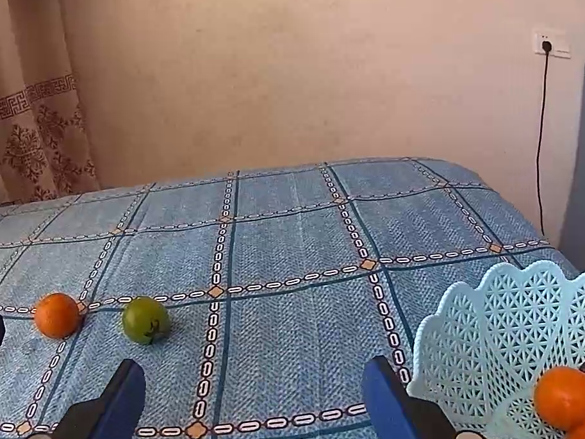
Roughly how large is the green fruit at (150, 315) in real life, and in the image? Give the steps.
Physical span: about 3.6 cm
Edges: (124, 331), (165, 307)
Span in pixels = sqrt((165 - 124)^2 + (331 - 307)^2) = 48 px
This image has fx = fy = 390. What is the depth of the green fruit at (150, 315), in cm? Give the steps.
Depth = focal length * physical span / span in pixels = 390 * 3.6 / 48 = 29.2 cm
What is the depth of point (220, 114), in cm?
113.1
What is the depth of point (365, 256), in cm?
33.0
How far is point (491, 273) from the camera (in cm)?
20.4
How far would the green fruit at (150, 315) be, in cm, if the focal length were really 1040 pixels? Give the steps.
Depth = focal length * physical span / span in pixels = 1040 * 3.6 / 48 = 78.0 cm
